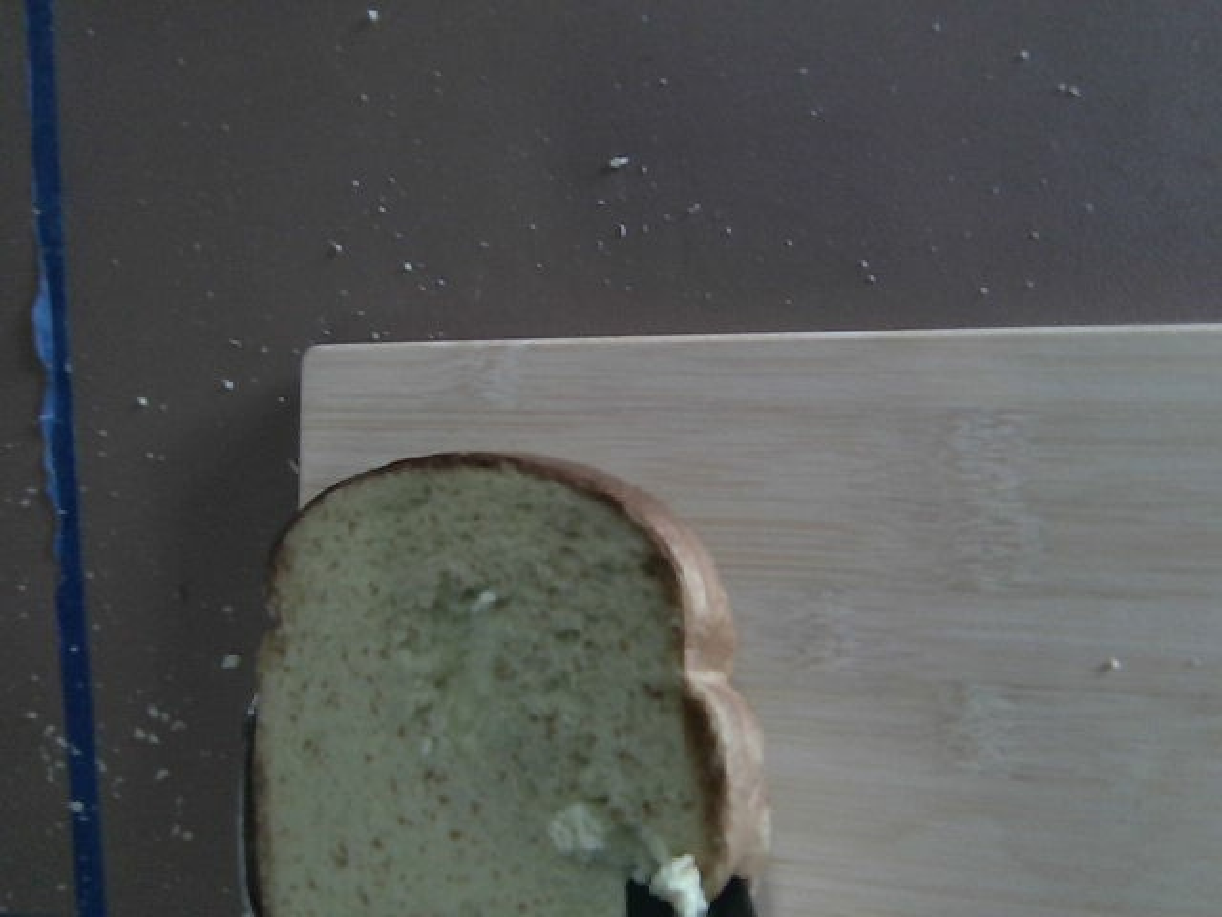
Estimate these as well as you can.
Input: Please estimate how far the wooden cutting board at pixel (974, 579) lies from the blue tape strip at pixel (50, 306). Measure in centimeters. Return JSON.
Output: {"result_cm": 26}
